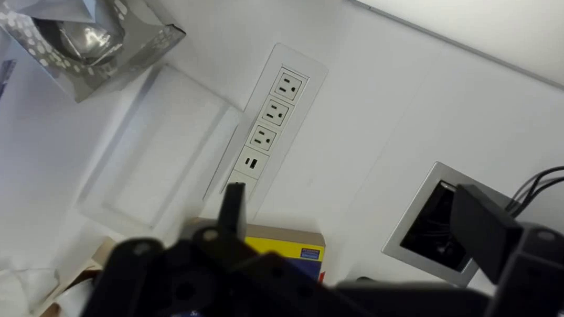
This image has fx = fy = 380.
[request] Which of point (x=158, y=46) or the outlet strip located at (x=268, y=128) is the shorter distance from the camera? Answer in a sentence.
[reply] Point (x=158, y=46) is in front.
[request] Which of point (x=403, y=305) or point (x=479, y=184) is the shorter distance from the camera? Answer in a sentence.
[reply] Point (x=403, y=305) is in front.
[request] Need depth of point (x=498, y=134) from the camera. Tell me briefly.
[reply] Close to 54.8cm.
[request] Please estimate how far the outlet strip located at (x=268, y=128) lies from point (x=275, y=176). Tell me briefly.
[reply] About 6.9cm apart.
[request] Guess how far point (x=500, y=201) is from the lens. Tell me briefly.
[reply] 57.9cm or so.
